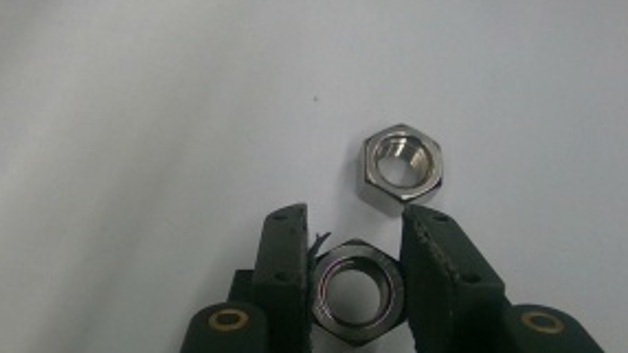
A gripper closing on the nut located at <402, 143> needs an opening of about 2.2 cm.
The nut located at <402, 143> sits 12.9 cm from the camera.
